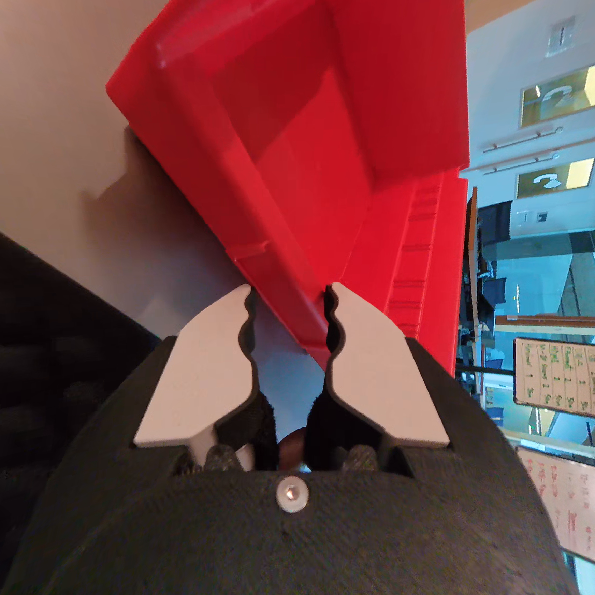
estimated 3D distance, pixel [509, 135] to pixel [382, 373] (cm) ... 521
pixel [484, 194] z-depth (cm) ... 454
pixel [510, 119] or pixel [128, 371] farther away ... pixel [510, 119]
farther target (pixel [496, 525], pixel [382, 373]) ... pixel [382, 373]
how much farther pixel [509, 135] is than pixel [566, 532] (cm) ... 307
